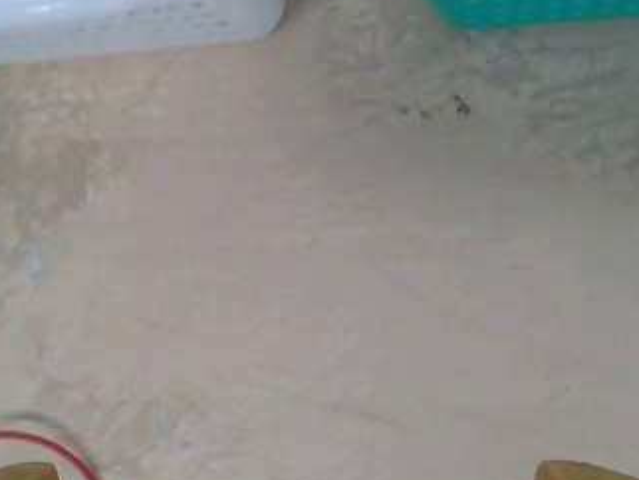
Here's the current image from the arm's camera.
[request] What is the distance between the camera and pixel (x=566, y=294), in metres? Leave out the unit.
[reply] 0.316
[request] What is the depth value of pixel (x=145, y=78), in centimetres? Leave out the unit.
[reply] 39.3
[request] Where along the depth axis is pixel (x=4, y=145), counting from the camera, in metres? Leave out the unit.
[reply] 0.403
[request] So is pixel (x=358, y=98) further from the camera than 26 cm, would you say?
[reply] Yes
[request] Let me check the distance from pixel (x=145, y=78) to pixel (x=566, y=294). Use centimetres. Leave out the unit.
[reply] 22.7
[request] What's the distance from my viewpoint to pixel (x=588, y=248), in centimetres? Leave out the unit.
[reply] 31.8
